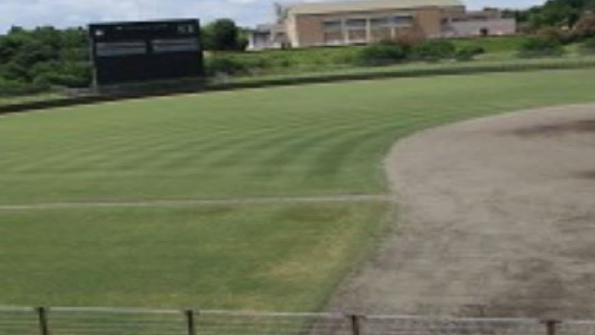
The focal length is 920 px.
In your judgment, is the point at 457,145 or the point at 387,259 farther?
the point at 457,145

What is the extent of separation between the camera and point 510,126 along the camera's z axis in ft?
117

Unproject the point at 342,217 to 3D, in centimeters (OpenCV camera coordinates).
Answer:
(100, 110, 2059)

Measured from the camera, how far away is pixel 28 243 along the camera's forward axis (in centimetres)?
2001

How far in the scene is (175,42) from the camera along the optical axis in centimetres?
6988

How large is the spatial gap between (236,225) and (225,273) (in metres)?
4.20

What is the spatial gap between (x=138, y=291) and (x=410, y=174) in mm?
12155

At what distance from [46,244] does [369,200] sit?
25.0 ft

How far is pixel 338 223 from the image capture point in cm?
1997

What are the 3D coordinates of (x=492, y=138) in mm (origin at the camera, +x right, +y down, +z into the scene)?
(6914, -1049, 32686)

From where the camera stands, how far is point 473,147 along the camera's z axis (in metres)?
30.7

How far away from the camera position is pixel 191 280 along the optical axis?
15936mm

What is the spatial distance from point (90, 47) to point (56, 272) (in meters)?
52.2

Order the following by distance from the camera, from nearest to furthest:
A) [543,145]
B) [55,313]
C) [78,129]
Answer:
1. [55,313]
2. [543,145]
3. [78,129]

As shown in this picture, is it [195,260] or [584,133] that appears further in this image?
[584,133]

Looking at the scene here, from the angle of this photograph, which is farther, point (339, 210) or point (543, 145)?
point (543, 145)

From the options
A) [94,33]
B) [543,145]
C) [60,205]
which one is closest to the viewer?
[60,205]

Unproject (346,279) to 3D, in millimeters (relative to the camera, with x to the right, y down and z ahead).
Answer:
(814, 1849, 15449)

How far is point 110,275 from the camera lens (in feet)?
54.7

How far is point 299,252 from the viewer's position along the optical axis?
1746 centimetres

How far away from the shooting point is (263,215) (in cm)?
2139

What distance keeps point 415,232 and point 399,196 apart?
4049 mm

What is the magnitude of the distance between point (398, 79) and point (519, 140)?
42111mm
